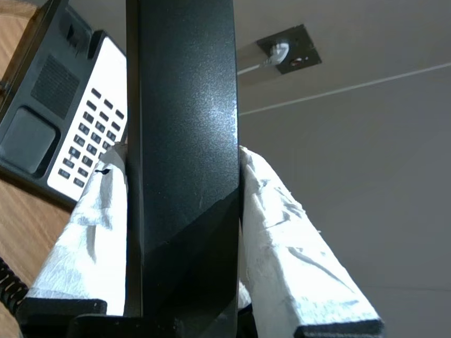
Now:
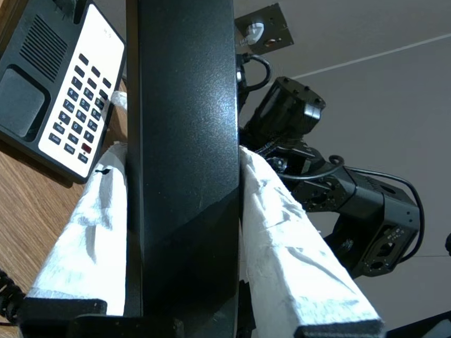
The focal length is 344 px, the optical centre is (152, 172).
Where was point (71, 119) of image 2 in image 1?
[81, 153]
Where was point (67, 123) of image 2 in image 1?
[77, 158]
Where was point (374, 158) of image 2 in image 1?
[407, 183]
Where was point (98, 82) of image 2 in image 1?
[110, 115]
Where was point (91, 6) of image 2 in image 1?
[105, 39]
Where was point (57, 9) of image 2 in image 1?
[70, 47]
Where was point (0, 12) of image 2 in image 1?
[17, 50]
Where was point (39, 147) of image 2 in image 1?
[48, 182]
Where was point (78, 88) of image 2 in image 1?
[90, 122]
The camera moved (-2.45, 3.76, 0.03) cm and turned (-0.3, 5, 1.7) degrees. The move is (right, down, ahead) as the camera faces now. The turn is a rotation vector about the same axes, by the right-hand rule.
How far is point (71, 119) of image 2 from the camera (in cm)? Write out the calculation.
Match in image 1: (81, 153)
Lens distortion: small
With the camera's turn undone = (81, 153) rotated by (0.3, -5, -1.7) degrees = (48, 153)
Parallax in y = 153 − 119 = 34 px
Pixels from centre = 153 − 172 = -19 px
Depth = (focal length × move down − pixels from centre × move ahead) ÷ parallax = (344 × 3.76 − (-19) × 0.03) ÷ 34 = (1293.44 − (-0.57)) ÷ 34 = 1294.01 ÷ 34 = 38.1 cm
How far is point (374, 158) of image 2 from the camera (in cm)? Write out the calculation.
Match in image 1: (407, 183)
Lens distortion: small
With the camera's turn undone = (407, 183) rotated by (0.3, -5, -1.7) degrees = (363, 174)
Parallax in y = 174 − 158 = 16 px
Pixels from centre = 174 − 172 = 2 px
Depth = (focal length × move down − pixels from centre × move ahead) ÷ parallax = (344 × 3.76 − 2 × 0.03) ÷ 16 = (1293.44 − 0.06) ÷ 16 = 1293.38 ÷ 16 = 80.8 cm
